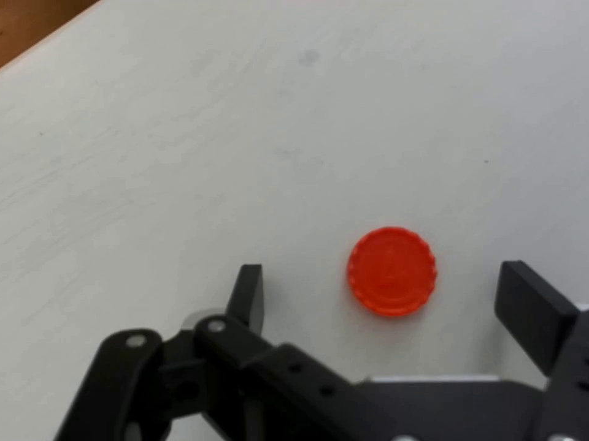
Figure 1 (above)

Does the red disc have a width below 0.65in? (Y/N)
N

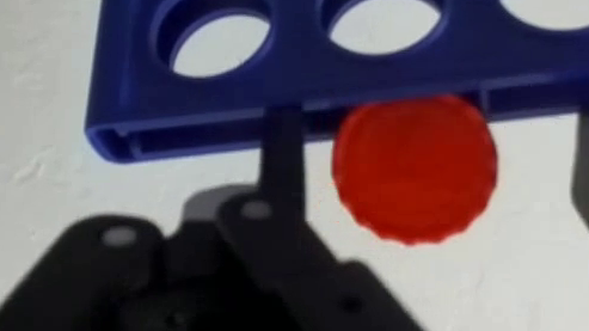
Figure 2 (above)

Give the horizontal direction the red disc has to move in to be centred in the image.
left

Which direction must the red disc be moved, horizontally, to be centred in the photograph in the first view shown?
left

